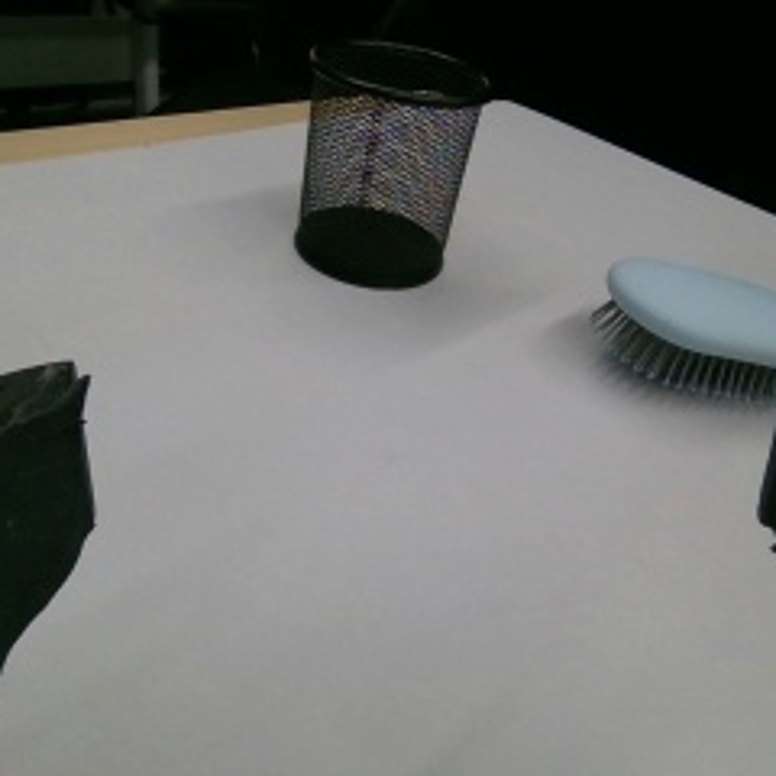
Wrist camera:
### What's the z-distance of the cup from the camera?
Somewhere near 11.8 inches.

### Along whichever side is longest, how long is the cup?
Roughly 4.9 inches at its longest.

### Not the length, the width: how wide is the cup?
Maybe 3.0 inches.

